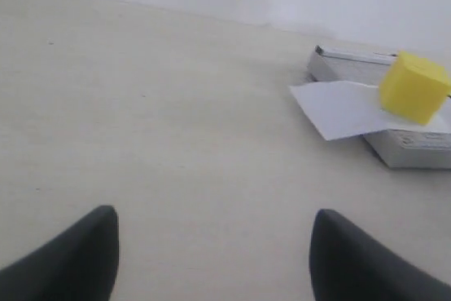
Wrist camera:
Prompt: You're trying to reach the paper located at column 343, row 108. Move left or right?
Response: right

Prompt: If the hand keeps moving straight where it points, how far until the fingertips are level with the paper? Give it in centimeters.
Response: 37.5 cm

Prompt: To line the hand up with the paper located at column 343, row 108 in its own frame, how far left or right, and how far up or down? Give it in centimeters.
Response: right by 16.4 cm, down by 6.1 cm

